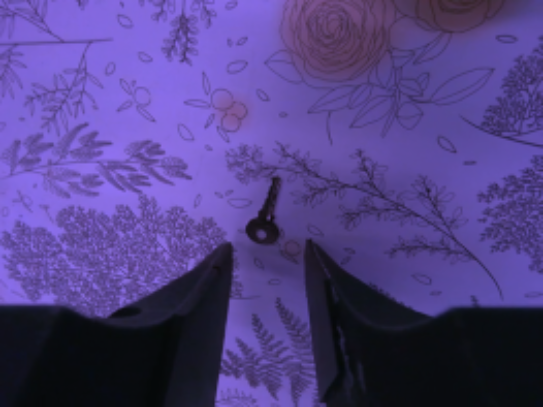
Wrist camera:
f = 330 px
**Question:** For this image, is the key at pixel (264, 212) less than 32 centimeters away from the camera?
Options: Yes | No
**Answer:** Yes

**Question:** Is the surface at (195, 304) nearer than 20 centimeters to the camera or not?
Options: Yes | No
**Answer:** Yes

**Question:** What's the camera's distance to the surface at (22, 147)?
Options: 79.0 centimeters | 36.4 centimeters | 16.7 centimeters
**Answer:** 16.7 centimeters

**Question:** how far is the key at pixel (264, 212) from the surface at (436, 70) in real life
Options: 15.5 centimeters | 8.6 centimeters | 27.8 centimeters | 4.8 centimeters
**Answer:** 8.6 centimeters

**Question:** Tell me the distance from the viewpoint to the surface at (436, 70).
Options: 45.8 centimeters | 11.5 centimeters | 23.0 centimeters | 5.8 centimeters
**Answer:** 11.5 centimeters

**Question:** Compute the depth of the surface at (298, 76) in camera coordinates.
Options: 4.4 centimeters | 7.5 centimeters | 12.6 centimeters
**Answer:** 12.6 centimeters

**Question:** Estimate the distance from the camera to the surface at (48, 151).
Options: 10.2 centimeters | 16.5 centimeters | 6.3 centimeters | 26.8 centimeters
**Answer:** 16.5 centimeters

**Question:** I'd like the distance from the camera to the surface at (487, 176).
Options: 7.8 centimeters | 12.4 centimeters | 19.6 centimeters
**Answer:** 12.4 centimeters

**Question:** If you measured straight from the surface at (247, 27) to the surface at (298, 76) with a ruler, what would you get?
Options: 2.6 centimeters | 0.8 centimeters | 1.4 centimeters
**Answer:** 2.6 centimeters

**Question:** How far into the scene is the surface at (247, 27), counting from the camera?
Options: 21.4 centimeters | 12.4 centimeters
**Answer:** 12.4 centimeters

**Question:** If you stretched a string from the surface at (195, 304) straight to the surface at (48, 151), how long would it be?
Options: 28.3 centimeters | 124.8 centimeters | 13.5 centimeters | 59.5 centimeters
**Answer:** 13.5 centimeters

